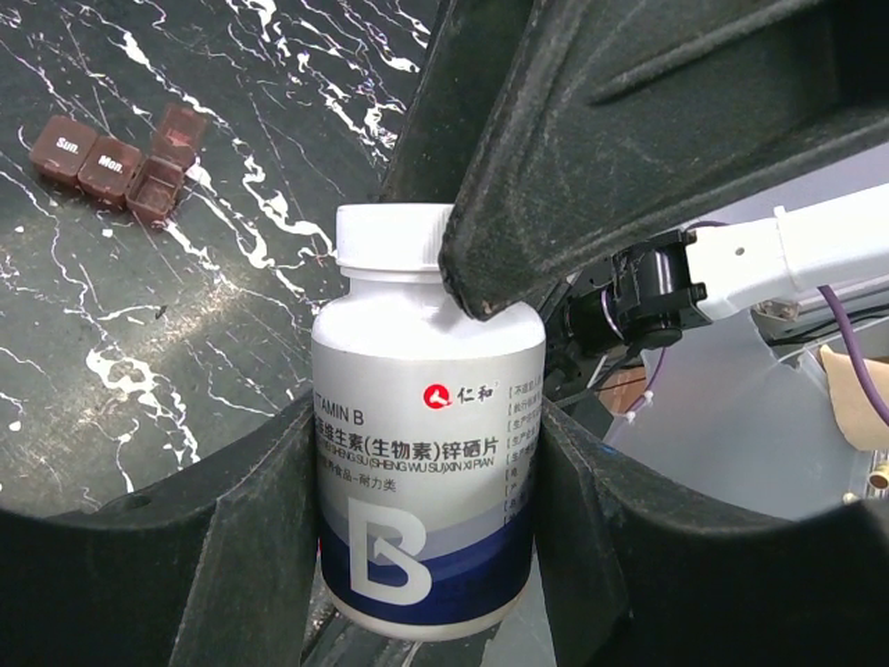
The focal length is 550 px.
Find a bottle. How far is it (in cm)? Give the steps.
Location: (427, 389)
Endpoints: (428, 204), (428, 639)
Span in pixels = 639 - 204 = 435 px
Real span ≈ 8.5 cm
Depth = focal length × real span / span in pixels = 550 × 8.5 / 435 = 10.7 cm
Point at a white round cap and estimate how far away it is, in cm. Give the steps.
Location: (381, 236)
Endpoints: (394, 204), (394, 270)
Span in pixels = 270 - 204 = 66 px
Real span ≈ 1.2 cm
Depth = focal length × real span / span in pixels = 550 × 1.2 / 66 = 10.0 cm
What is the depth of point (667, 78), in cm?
7.9
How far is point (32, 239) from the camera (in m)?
0.347
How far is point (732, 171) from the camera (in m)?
0.084
